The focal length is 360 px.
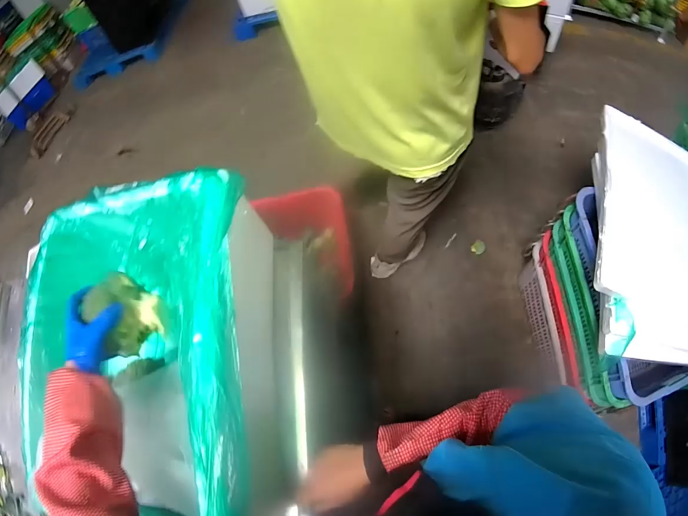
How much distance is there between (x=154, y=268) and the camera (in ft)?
1.905

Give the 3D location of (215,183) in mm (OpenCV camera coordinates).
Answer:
(-181, -106, 481)

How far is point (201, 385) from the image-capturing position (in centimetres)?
36.9

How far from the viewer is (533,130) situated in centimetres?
141.1

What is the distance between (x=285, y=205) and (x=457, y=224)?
73.0cm

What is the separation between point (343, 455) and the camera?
1.356 ft

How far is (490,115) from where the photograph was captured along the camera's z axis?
149.2cm

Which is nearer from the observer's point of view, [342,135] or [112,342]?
[112,342]

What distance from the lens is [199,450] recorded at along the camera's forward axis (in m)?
0.330

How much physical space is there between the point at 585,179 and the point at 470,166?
574 mm

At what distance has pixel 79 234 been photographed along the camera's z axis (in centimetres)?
51.3

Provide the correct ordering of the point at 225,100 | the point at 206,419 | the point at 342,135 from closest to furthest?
1. the point at 206,419
2. the point at 342,135
3. the point at 225,100

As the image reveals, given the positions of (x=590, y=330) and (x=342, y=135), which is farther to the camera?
(x=590, y=330)

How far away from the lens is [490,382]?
1.217 meters

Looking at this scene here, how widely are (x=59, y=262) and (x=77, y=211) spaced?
0.097 m

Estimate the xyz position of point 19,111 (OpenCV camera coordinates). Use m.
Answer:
(-2.595, -1.176, 1.829)

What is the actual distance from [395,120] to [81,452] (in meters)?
0.650

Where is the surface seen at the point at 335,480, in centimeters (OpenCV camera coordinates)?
(-0.9, 28.9, 40.7)

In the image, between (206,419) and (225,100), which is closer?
(206,419)

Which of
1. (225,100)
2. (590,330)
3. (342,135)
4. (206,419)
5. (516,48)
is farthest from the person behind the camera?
(225,100)

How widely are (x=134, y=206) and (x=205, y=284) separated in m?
0.211

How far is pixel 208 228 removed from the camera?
44.9 centimetres

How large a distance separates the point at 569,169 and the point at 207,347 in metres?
1.615
